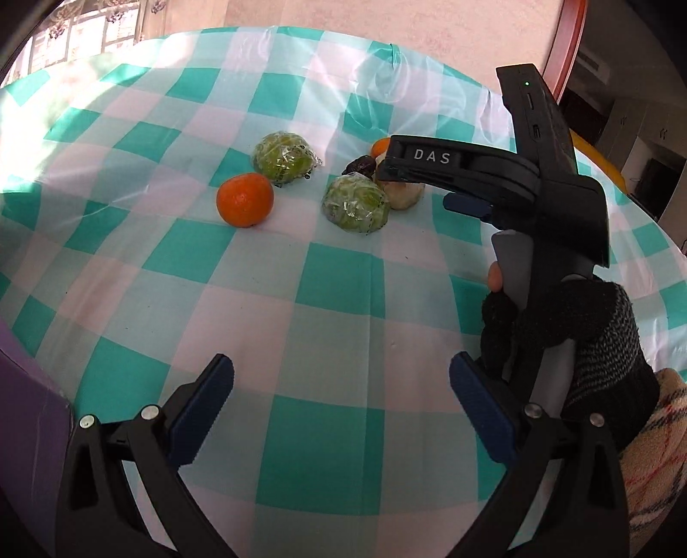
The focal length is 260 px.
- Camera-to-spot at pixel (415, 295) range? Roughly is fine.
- Around 18 centimetres.
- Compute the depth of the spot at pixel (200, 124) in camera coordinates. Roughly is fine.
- I'd estimate 22 centimetres.
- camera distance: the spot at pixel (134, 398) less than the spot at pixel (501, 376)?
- Yes
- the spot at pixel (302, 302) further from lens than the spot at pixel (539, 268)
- Yes
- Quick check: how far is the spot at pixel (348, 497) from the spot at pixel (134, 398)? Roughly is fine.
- 12 centimetres
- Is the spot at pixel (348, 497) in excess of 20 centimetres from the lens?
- No
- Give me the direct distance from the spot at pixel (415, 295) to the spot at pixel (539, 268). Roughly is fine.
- approx 9 centimetres
